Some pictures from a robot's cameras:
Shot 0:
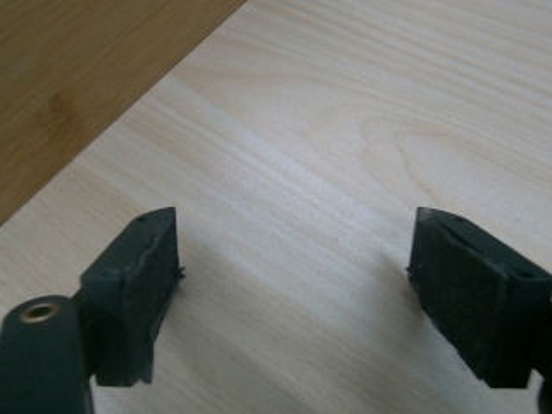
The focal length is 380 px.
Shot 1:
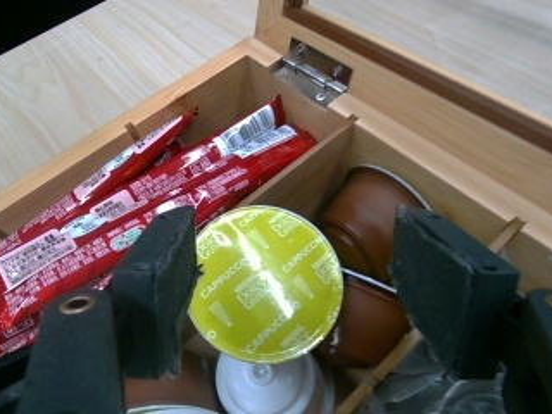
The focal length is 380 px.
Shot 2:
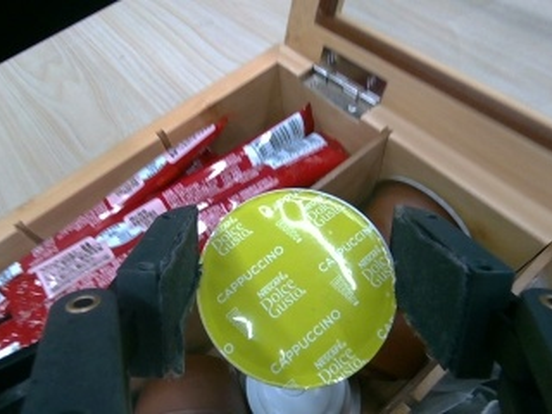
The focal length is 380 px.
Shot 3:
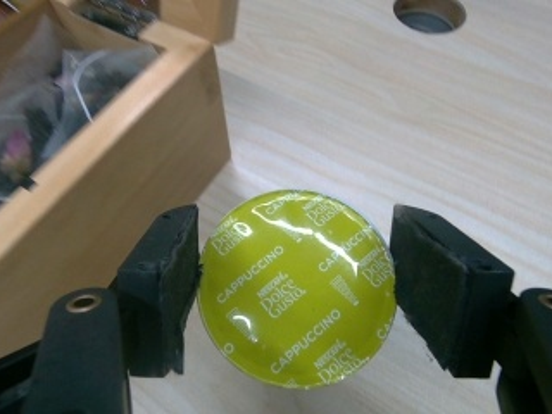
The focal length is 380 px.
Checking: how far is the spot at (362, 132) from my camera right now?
The depth of the spot at (362, 132) is 214 mm.
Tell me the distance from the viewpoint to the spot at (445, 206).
The spot at (445, 206) is at a depth of 192 mm.
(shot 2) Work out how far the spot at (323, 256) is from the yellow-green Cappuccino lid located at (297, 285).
Taking depth into account, the spot at (323, 256) and the yellow-green Cappuccino lid located at (297, 285) are 9 mm apart.
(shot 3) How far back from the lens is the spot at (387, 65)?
The image puts the spot at (387, 65) at a depth of 241 mm.
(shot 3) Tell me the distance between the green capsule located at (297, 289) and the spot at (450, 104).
As the crow flies, the green capsule located at (297, 289) to the spot at (450, 104) is 190 mm.
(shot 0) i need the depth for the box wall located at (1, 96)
The box wall located at (1, 96) has a depth from the camera of 91 mm.
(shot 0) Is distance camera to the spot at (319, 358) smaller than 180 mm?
yes
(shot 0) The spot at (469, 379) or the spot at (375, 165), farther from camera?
Given the spot at (469, 379) and the spot at (375, 165), the farther one from the lens is the spot at (375, 165).
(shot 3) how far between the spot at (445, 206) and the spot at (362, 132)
Measured point to point, the spot at (445, 206) and the spot at (362, 132) are 60 mm apart.
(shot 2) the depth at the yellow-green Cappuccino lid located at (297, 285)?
The camera is separated from the yellow-green Cappuccino lid located at (297, 285) by 84 mm.
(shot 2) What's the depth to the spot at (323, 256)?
Relative to the camera, the spot at (323, 256) sits at a depth of 86 mm.
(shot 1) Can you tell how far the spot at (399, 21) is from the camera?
The distance between the lens and the spot at (399, 21) is 311 mm.
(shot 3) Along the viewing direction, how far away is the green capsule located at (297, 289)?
By my estimate, the green capsule located at (297, 289) is 83 mm from the camera.
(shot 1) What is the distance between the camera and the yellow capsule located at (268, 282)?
The depth at the yellow capsule located at (268, 282) is 122 mm.
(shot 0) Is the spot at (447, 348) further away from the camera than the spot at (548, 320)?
yes
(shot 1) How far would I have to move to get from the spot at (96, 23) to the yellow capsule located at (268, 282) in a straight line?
distance from the spot at (96, 23) to the yellow capsule located at (268, 282) is roughly 358 mm
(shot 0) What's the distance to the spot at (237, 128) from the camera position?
The spot at (237, 128) is at a depth of 131 mm.
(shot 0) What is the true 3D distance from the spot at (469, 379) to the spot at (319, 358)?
The real-world distance between the spot at (469, 379) and the spot at (319, 358) is approximately 38 mm.
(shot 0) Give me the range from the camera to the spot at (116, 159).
The range from the camera to the spot at (116, 159) is 123 mm.
